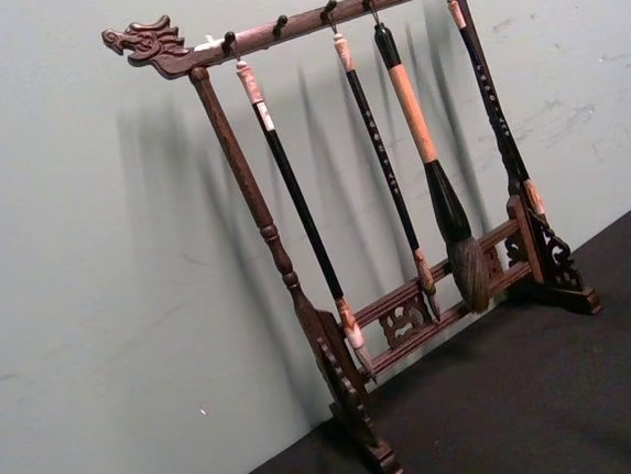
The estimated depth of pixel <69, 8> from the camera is 0.411 m.
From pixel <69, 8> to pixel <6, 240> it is 0.225 m.
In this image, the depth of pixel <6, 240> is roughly 0.397 m.
